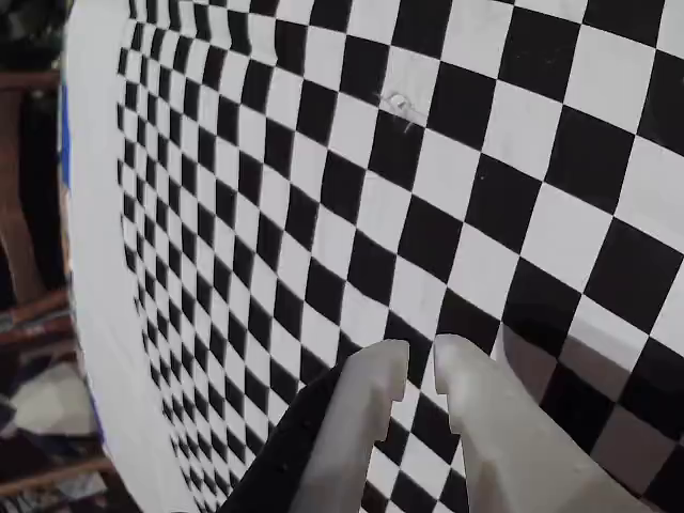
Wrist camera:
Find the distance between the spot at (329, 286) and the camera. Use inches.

8.2 in

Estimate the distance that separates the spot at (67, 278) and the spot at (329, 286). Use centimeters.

55.5 cm

